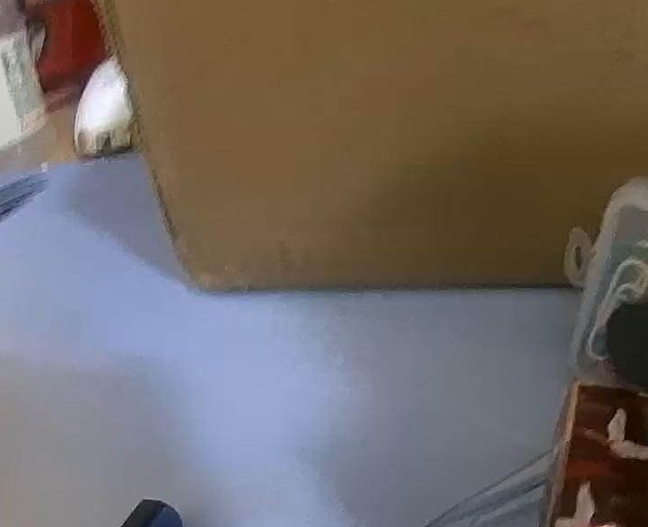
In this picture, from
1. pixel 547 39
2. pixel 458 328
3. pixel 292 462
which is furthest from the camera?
pixel 458 328

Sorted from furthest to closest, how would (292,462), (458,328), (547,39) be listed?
(458,328), (292,462), (547,39)

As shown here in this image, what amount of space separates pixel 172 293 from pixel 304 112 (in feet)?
0.276

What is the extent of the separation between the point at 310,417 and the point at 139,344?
0.065 meters

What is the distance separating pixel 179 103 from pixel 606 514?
0.131 meters

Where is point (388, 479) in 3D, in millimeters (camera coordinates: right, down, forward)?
(14, 49, 119)

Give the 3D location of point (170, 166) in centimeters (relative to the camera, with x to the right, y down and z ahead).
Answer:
(-4.2, -2.7, 14.6)

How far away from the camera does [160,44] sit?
12.1 cm

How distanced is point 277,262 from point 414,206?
0.045 metres

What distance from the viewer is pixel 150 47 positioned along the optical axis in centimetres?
12.3

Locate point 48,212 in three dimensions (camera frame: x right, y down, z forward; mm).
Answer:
(-136, -29, 248)

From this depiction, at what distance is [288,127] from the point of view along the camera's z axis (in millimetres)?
132

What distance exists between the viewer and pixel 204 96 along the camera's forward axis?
129mm

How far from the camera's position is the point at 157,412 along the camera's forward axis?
0.473ft

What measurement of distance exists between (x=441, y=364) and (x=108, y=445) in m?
0.094

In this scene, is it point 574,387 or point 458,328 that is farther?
point 458,328

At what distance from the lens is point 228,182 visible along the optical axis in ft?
0.480

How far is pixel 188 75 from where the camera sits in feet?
0.414

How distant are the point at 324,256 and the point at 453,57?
6.8 centimetres

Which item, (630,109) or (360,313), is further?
(360,313)

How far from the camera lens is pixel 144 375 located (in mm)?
156

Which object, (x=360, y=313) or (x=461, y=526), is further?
(x=360, y=313)

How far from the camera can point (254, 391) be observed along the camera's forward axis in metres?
0.145
